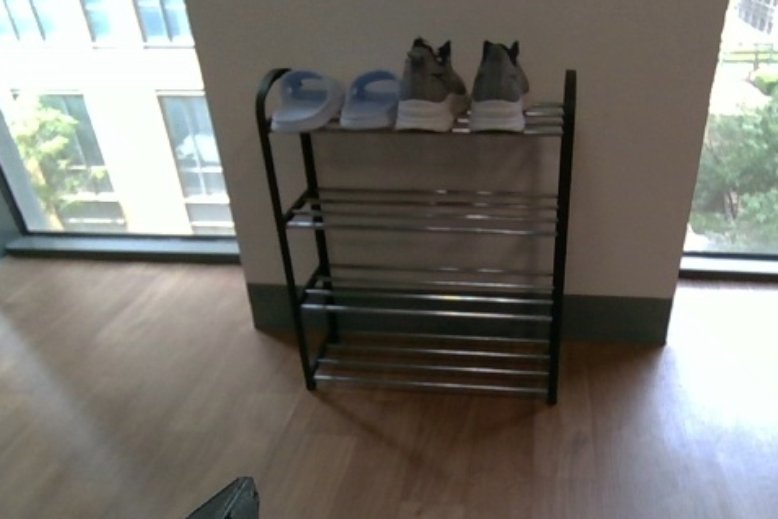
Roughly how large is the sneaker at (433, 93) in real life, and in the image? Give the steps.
Actual span ~ 12.2 cm
Edges: (431, 129), (436, 51)
Span in pixels = sqrt((436 - 431)**2 + (129 - 51)**2) = 78 px
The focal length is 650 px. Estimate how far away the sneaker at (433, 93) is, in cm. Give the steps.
Depth = focal length * actual span / span in pixels = 650 * 12.2 / 78 = 101.7 cm
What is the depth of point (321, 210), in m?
1.34
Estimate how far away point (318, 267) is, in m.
1.40
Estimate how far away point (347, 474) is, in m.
1.09
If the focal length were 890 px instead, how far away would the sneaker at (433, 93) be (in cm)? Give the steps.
Depth = focal length * actual span / span in pixels = 890 * 12.2 / 78 = 139.2 cm
